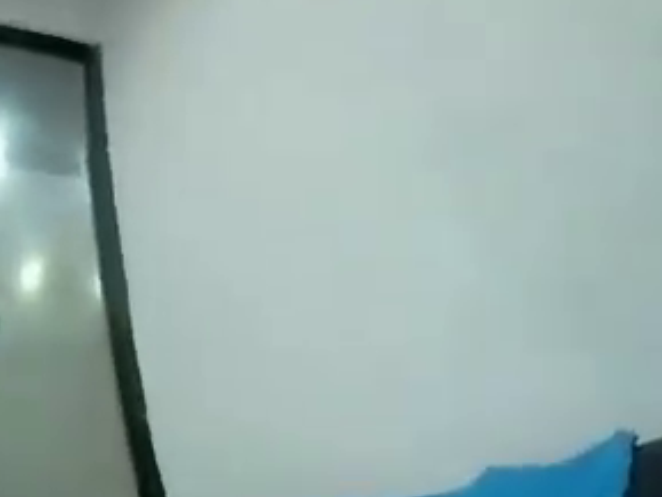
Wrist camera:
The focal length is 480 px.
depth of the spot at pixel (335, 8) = 33.1 in
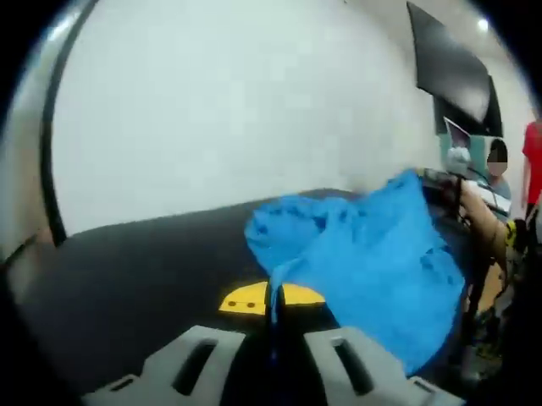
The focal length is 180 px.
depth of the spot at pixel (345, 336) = 2.0 in
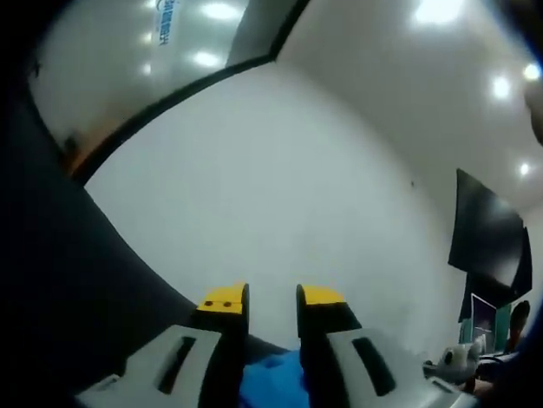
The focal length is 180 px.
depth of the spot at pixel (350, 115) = 49.5 in
